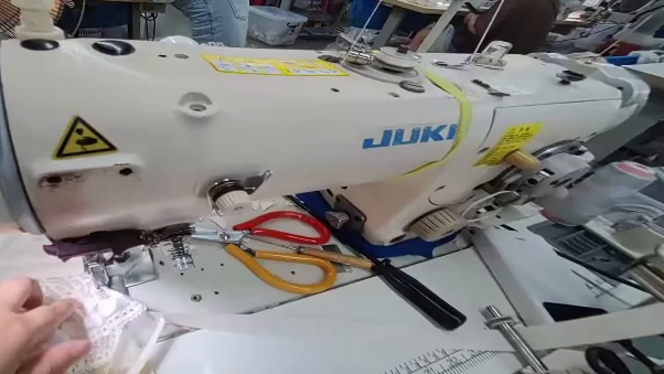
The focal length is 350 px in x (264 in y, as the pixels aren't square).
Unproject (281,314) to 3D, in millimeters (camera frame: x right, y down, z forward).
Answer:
(-45, 141, 305)

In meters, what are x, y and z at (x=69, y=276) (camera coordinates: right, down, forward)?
(-0.209, 0.099, 0.246)

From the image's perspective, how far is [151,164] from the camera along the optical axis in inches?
4.90

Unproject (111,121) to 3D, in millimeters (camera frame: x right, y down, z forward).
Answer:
(-79, -31, 109)

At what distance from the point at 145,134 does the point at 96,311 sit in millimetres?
216

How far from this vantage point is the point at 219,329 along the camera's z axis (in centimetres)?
27.4

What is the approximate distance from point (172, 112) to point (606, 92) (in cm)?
35.0

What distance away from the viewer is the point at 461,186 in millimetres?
325

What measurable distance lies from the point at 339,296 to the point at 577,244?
1.222 feet

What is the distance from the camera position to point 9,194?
0.098m

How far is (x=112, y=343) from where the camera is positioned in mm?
224

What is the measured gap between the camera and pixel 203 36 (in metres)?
1.012

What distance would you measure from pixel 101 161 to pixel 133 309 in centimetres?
19.4

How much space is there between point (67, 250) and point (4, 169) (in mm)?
85

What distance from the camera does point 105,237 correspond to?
16.6 cm

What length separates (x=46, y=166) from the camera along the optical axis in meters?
0.098

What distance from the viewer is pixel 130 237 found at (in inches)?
7.05
